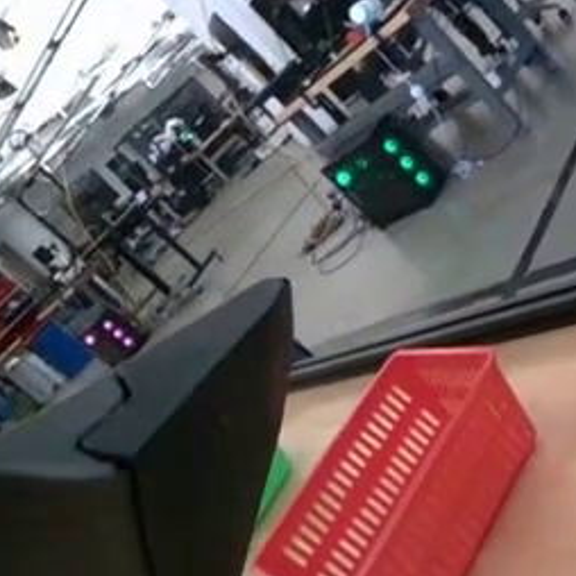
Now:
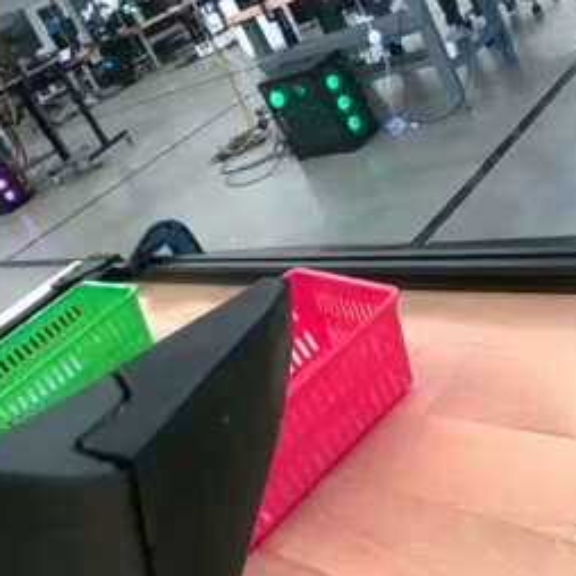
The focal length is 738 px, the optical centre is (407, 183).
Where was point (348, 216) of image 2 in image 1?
[443, 270]
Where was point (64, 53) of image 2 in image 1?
[140, 195]
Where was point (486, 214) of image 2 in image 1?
[575, 229]
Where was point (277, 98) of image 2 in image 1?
[343, 177]
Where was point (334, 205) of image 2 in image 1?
[426, 263]
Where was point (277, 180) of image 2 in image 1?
[366, 255]
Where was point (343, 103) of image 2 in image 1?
[406, 162]
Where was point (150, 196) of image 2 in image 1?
hidden
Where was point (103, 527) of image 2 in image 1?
on the gripper
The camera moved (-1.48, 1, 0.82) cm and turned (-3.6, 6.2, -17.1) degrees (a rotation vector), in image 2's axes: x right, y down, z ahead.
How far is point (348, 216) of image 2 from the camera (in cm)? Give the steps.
In image 1: (443, 270)
Lens distortion: small
With the camera's turn undone = (443, 270) rotated by (3.6, -6.2, 17.1) degrees = (344, 219)
Parallax in x = 344 - 348 = -4 px, too small to triangulate
Estimated depth ≈ 304.0 cm
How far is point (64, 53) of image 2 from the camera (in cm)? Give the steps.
In image 1: (140, 195)
Lens distortion: small
With the camera's turn undone = (140, 195) rotated by (3.6, -6.2, 17.1) degrees = (61, 53)
Parallax in x = 61 - 64 = -3 px, too small to triangulate
Estimated depth ≈ 507.9 cm
